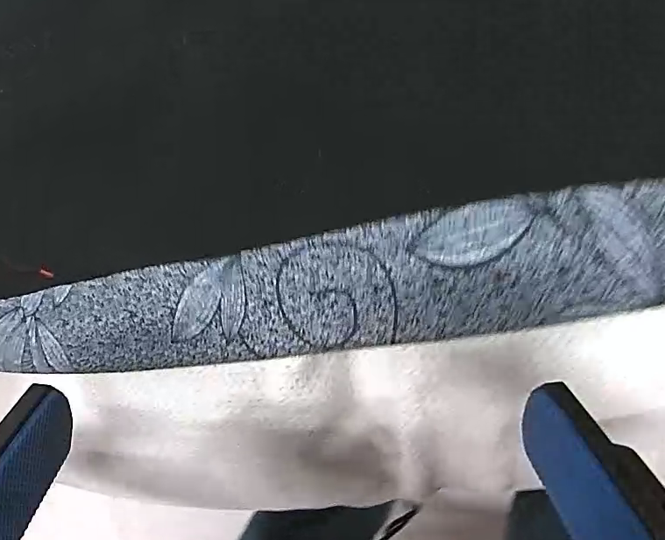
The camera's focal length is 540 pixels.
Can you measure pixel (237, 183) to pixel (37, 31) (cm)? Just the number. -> 17.2
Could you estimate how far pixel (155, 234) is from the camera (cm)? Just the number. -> 23.4
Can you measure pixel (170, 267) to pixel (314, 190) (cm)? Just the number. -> 7.8
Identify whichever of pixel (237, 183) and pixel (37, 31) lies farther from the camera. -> pixel (37, 31)
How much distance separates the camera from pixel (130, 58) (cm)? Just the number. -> 23.2
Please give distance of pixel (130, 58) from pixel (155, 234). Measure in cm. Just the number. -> 8.9
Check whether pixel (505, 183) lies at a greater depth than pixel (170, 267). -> Nope.
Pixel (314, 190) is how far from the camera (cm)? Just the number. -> 21.1
